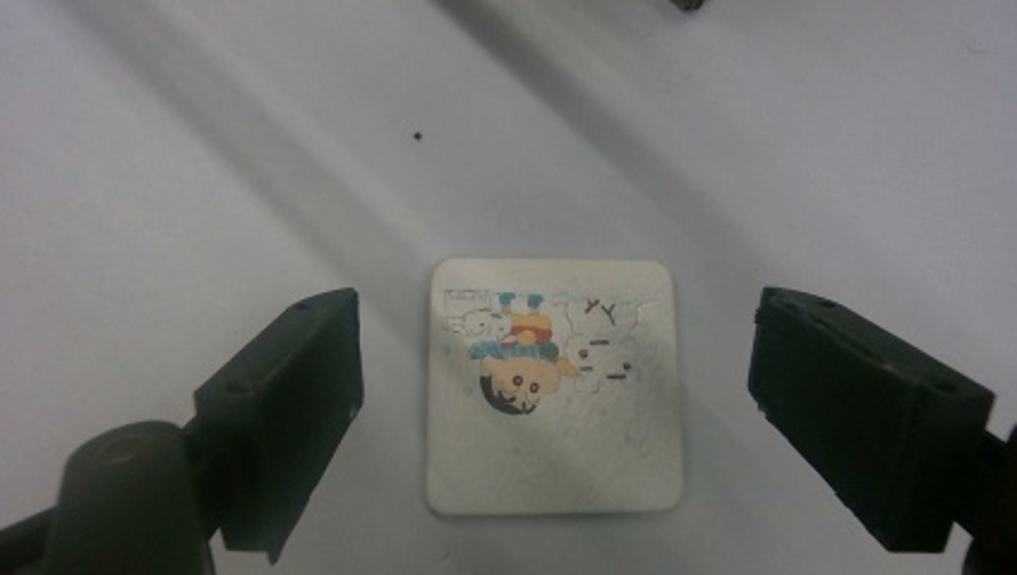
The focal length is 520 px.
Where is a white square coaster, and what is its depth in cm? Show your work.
Location: (555, 430)
Endpoints: (554, 259), (554, 511)
Size in the image = 511 - 259 = 252 px
True size ≈ 5.8 cm
Distance from the camera = focal length · true size / size in the image = 520 · 5.8 / 252 = 12.0 cm
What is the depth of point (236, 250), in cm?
12.6
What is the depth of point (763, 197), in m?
0.14
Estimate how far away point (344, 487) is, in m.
0.12
